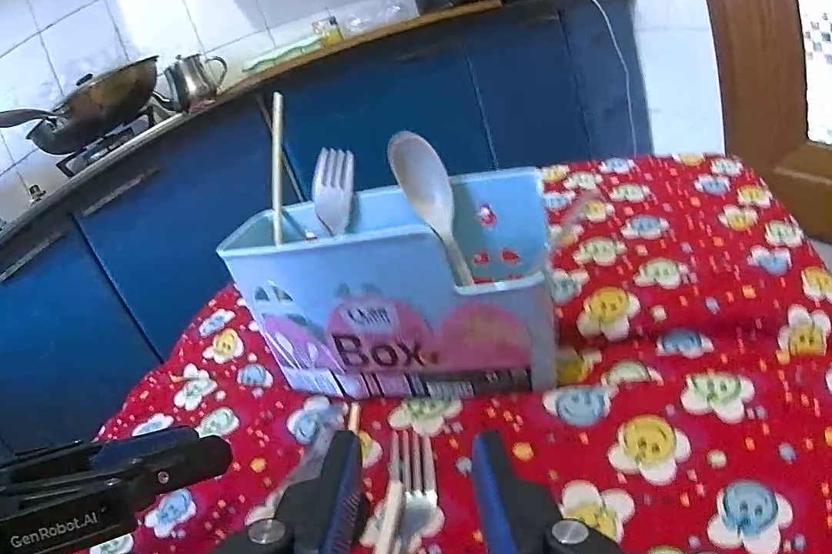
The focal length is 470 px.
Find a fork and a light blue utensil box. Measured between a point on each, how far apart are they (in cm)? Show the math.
Fork: at (410, 451), depth ≈ 24.7 cm
Light blue utensil box: at (363, 312), depth ≈ 25.2 cm
Offset in the image plane ≈ 7.8 cm
Depth offset = 25.2 - 24.7 = 0.5 cm
Distance = √(offset in the image plane² + depth offset²) = √(7.8² + 0.5²) = 7.8 cm
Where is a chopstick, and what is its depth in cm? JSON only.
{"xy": [393, 503], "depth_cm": 21.6}
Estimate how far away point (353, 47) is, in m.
0.781
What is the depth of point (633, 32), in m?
1.223
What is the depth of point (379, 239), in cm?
22.3
